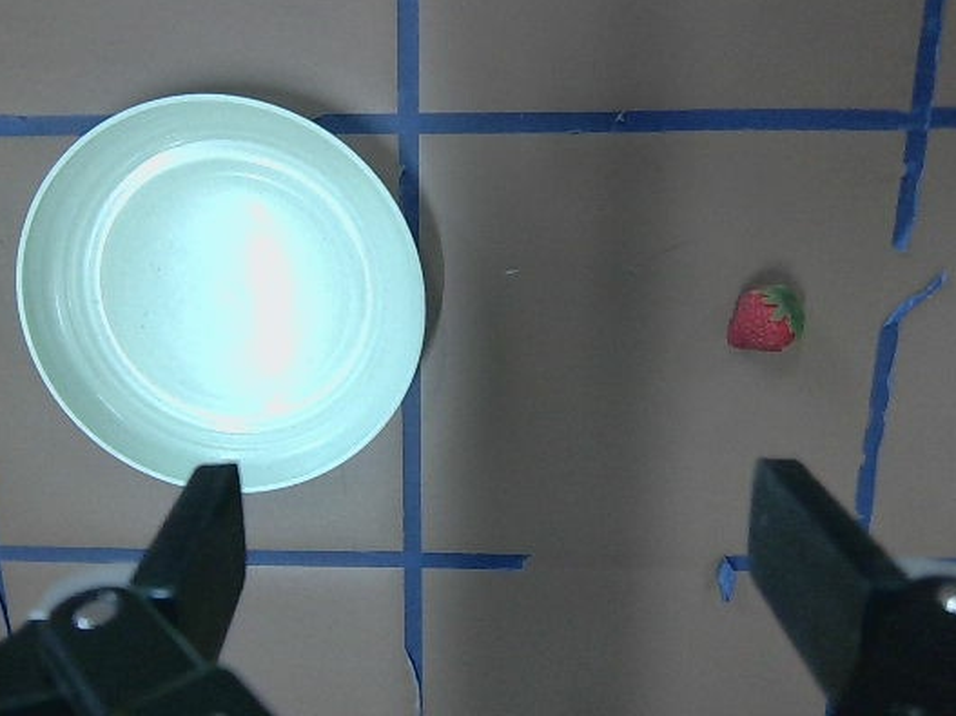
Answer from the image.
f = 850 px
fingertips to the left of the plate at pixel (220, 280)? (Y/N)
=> N
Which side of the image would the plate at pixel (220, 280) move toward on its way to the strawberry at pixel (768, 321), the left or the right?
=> right
